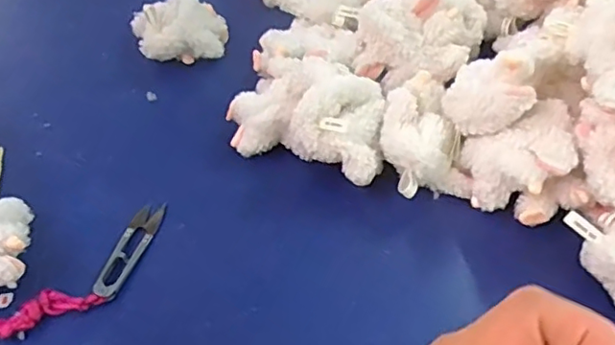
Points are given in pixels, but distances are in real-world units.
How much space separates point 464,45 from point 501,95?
11.9 centimetres

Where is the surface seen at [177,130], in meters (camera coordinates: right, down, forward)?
(-0.133, -0.043, 0.608)

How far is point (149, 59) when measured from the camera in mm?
658

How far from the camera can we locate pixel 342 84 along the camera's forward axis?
521 millimetres

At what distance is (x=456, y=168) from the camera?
54.6 cm

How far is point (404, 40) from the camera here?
1.937ft

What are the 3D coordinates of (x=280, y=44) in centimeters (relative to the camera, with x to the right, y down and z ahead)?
(-2.8, -13.4, 62.5)

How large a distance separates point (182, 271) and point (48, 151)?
20.3 cm

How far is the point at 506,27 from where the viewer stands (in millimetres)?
662

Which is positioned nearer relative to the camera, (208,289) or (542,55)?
(208,289)

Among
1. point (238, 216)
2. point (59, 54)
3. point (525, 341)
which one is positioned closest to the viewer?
point (525, 341)

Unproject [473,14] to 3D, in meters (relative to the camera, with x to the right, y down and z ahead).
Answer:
(0.171, -0.163, 0.625)

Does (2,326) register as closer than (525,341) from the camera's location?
No

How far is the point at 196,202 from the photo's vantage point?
0.535 m

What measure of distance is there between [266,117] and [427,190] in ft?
0.534

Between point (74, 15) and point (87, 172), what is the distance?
0.872 feet

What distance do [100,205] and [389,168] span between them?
0.873ft

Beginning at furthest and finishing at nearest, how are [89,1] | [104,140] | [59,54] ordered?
[89,1]
[59,54]
[104,140]

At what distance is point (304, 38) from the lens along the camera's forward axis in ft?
2.071

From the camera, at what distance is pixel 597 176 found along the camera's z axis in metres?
0.482

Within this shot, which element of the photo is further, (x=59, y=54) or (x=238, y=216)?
(x=59, y=54)

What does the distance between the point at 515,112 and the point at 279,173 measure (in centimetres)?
21.3

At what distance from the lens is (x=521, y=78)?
1.667ft
